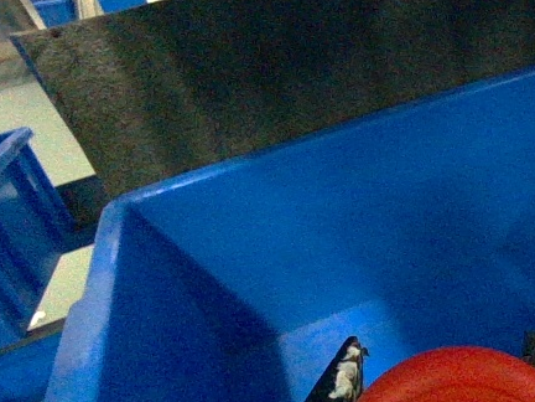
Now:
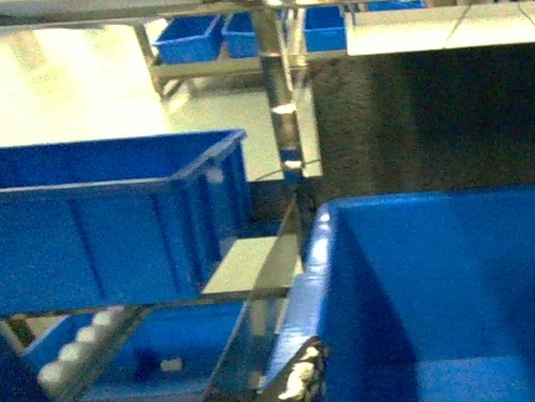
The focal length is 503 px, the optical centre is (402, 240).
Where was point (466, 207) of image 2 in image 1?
[274, 165]
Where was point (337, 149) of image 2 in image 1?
[103, 137]
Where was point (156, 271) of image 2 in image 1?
out of view
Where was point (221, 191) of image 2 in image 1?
[16, 207]
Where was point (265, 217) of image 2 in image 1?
[92, 221]
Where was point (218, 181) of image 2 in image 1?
[10, 196]
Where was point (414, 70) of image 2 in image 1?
[163, 22]
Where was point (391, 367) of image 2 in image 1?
[251, 350]
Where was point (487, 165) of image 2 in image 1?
[285, 114]
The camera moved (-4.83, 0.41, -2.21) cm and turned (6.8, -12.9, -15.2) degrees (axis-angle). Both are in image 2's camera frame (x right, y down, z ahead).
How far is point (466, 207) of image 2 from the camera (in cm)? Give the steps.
Same point in image 1: (274, 165)
Lens distortion: small
With the camera's turn undone = (274, 165) rotated by (-6.8, 12.9, 15.2) degrees = (405, 211)
Disparity in x = 405 − 466 = -61 px
Pixels from centre = 405 − 402 = 3 px
Depth = (focal length × move right − pixels from centre × move ahead) / disparity = (503 × (-4.83) − 3 × (-2.21)) / (-61) = (-2429.49 − (-6.63)) / (-61) = -2422.86 / (-61) = 39.7 cm
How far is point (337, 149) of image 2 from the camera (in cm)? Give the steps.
Same point in image 1: (103, 137)
Lens distortion: small
With the camera's turn undone = (103, 137) rotated by (-6.8, 12.9, 15.2) degrees = (269, 152)
Disparity in x = 269 − 337 = -68 px
Pixels from centre = 269 − 402 = -133 px
Depth = (focal length × move right − pixels from centre × move ahead) / disparity = (503 × (-4.83) − (-133) × (-2.21)) / (-68) = (-2429.49 − 293.93) / (-68) = -2723.42 / (-68) = 40.1 cm
